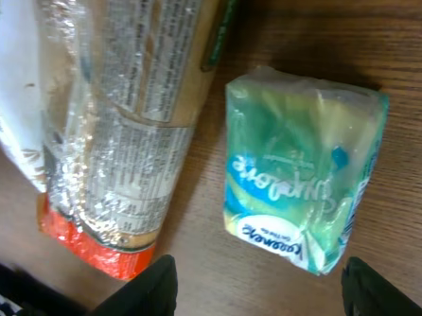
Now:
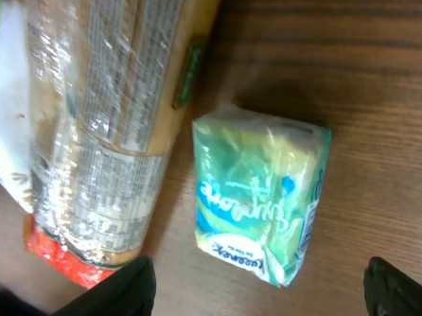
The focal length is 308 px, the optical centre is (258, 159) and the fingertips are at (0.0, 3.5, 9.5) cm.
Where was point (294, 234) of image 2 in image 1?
[341, 216]
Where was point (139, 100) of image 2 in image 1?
[164, 59]
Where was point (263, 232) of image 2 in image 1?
[305, 213]
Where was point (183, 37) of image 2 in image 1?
out of view
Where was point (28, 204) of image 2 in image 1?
[41, 183]
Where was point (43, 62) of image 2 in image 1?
[54, 17]
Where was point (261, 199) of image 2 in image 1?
[305, 175]
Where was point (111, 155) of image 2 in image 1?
[130, 125]
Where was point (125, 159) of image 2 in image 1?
[146, 130]
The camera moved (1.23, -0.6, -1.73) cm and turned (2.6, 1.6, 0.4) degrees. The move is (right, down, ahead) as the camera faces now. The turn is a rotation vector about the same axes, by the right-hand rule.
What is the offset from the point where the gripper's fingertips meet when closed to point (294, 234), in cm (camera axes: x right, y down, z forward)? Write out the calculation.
Same point in image 1: (341, 216)
Lens distortion: small
Corrected for the turn = (341, 216) rotated by (-2.6, -1.6, -0.4) degrees = (333, 230)
Disparity in x = 333 − 294 = 39 px
Pixels from centre = 333 − 258 = 75 px
Depth = (focal length × move right − pixels from centre × move ahead) / disparity = (308 × 1.23 − 75 × (-1.73)) / 39 = (378.84 − (-129.75)) / 39 = 508.59 / 39 = 13.0 cm
Right of the camera = (x − centre x) × depth / focal length = (294 − 258) × 13.0 / 308 = 1.5 cm
Down from the camera = (y − centre y) × depth / focal length = (234 − 159) × 13.0 / 308 = 3.2 cm
From the fingertips = (right, down, depth) − fingertips = (1.5, 3.2, 13.0) − (0.0, 3.5, 9.5) = (1.5, -0.3, 3.5) cm
Between the fingers? no
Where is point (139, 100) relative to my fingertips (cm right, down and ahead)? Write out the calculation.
Same point in image 1: (164, 59)
Lens distortion: small
Corrected for the turn = (164, 59) rotated by (-2.6, -1.6, -0.4) degrees = (155, 74)
Disparity in y = 74 − 100 = -26 px
Pixels from centre = 74 − 159 = -85 px
Depth = (focal length × move down − pixels from centre × move ahead) / disparity = (308 × (-0.6) − (-85) × (-1.73)) / (-26) = (-184.8 − 147.05) / (-26) = -331.85 / (-26) = 12.8 cm
Right of the camera = (x − centre x) × depth / focal length = (139 − 258) × 12.8 / 308 = -4.9 cm
Down from the camera = (y − centre y) × depth / focal length = (100 − 159) × 12.8 / 308 = -2.5 cm
From the fingertips = (right, down, depth) − fingertips = (-4.9, -2.5, 12.8) − (0.0, 3.5, 9.5) = (-4.9, -6.0, 3.3) cm
Between the fingers? no
